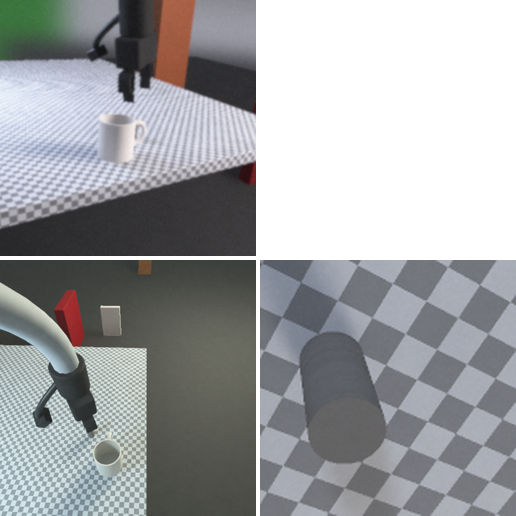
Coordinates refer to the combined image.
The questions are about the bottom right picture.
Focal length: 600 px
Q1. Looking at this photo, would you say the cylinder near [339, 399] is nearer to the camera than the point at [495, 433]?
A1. yes

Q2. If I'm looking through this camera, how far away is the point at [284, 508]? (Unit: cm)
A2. 21.4 cm

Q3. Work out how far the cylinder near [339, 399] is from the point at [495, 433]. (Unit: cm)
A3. 8.3 cm

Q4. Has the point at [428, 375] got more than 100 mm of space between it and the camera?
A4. yes

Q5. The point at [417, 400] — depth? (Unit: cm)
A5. 20.1 cm

